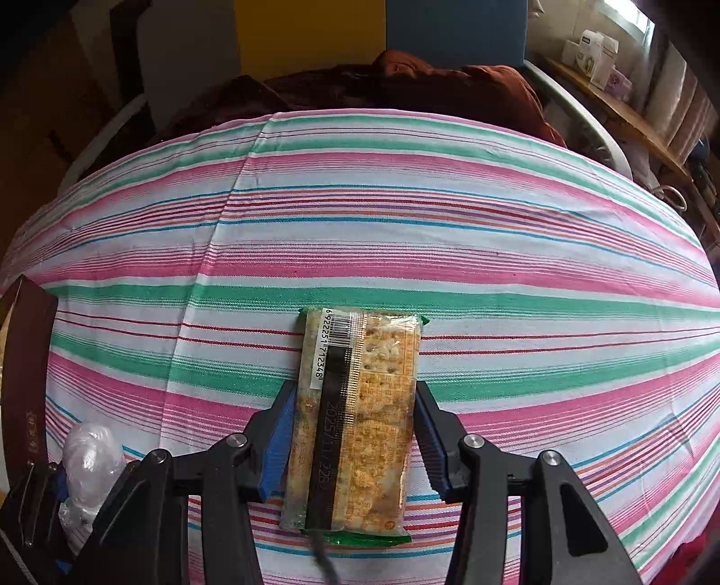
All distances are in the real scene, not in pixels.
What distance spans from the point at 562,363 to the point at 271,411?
0.148 metres

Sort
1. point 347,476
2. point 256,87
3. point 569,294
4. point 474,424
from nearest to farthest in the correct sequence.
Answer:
1. point 347,476
2. point 474,424
3. point 569,294
4. point 256,87

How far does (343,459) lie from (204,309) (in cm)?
10.5

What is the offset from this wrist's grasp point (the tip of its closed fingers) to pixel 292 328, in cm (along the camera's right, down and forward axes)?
(-3.1, -3.0, 0.1)

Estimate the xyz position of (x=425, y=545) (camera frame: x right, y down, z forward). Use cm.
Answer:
(3.2, 10.5, 9.0)

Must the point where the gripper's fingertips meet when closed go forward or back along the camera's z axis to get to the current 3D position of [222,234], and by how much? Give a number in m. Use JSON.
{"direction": "forward", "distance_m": 0.024}

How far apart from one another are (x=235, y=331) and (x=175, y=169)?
185 mm

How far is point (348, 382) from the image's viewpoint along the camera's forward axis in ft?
0.337

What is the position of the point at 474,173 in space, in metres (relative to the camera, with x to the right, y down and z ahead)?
(0.089, -0.104, 0.172)

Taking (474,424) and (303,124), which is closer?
(474,424)

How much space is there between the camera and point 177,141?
215mm

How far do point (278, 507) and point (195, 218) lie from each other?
0.602 feet

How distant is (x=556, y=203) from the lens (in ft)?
0.537

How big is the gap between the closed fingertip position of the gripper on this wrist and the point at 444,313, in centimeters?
5.7

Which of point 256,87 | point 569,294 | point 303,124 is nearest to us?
point 569,294

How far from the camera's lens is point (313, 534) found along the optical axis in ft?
0.282

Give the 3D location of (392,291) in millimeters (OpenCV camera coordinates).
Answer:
(19, -11, 137)

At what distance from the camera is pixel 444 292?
5.40 inches

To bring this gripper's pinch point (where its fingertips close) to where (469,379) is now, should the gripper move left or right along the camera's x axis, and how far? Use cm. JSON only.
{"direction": "right", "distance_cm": 5.3}

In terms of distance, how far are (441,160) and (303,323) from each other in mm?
157

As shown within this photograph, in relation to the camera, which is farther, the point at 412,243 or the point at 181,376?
the point at 412,243

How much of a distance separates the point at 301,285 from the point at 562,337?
0.491ft

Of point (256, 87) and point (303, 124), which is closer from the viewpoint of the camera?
point (303, 124)

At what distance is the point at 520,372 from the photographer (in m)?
0.120

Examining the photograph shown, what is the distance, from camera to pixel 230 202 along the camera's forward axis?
0.540 feet

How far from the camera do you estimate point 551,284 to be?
138mm

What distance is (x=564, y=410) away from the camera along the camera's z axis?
110 millimetres
